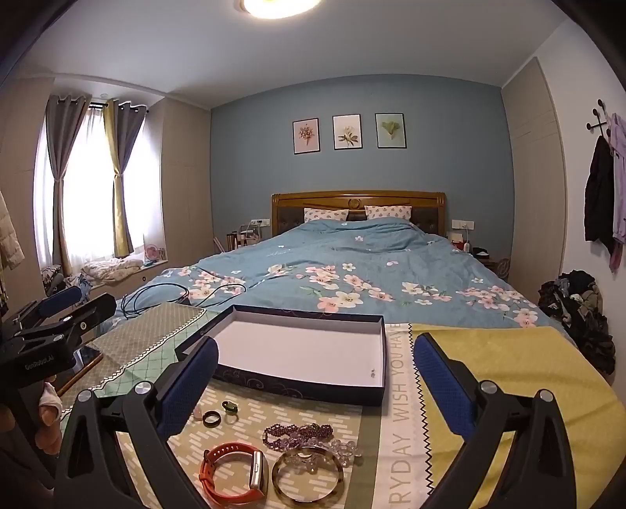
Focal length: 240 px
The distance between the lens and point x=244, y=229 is 110 in.
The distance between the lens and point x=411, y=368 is 12 in.
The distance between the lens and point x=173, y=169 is 86 in.
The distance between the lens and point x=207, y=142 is 103 in.
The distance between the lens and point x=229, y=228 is 114 in.
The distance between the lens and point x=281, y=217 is 100 in.
